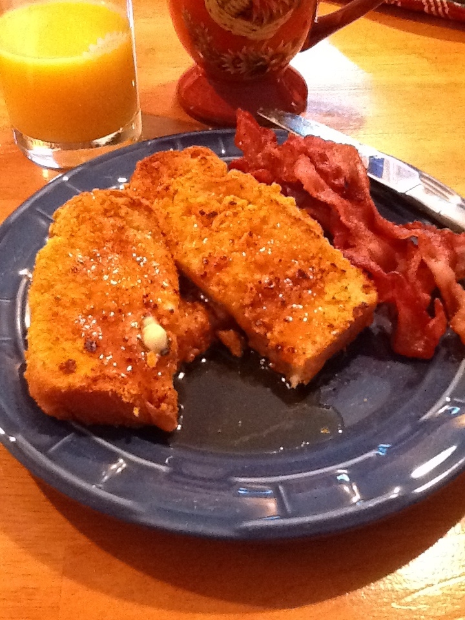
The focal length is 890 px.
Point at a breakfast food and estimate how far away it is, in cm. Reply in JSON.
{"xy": [257, 259], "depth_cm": 39.3}
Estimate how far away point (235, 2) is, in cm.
45.4
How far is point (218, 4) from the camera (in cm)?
45.9
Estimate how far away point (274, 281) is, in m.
0.389
